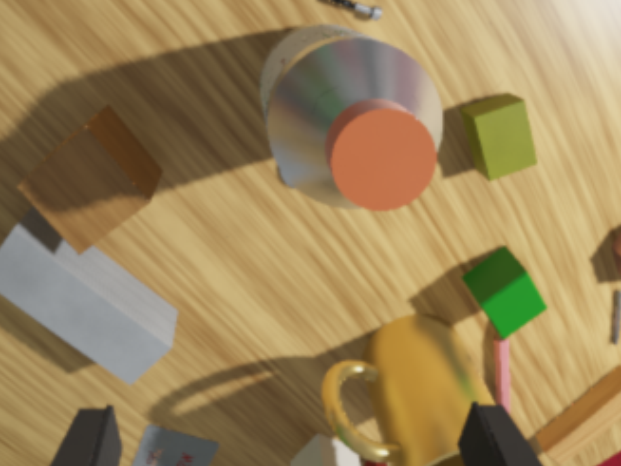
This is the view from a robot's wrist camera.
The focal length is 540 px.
how far away is the bottle at pixel 354,118 from the camera in this shot
[A] 7 cm
[B] 14 cm
[C] 28 cm
[D] 56 cm
Answer: [B] 14 cm
What's nearer the camera in this picture, the mug at pixel 414,415 or the block at pixel 94,181?
[A] the block
[B] the mug
Answer: [A] the block
Can you measure the bolt at pixel 357,6 to the bottle at pixel 354,118?
[A] 9 cm
[B] 12 cm
Answer: [B] 12 cm
What's the z-distance of the cube at pixel 504,291 from the camera?
[A] 54 cm
[B] 28 cm
[C] 104 cm
[D] 198 cm
Answer: [B] 28 cm
Quick one: depth of the bolt at pixel 357,6?
[A] 24 cm
[B] 48 cm
Answer: [A] 24 cm
How far does the cube at pixel 504,291 sit from the block at pixel 94,181?
[A] 32 cm
[B] 22 cm
[C] 15 cm
[D] 46 cm
Answer: [B] 22 cm
How far back is point 255,134 relative to point 331,158, as seen by the camera?
[A] 12 cm
[B] 20 cm
Answer: [A] 12 cm
From this vantage point, how far off is point 547,425?
[A] 15 cm
[B] 62 cm
[C] 39 cm
[D] 24 cm
Answer: [C] 39 cm
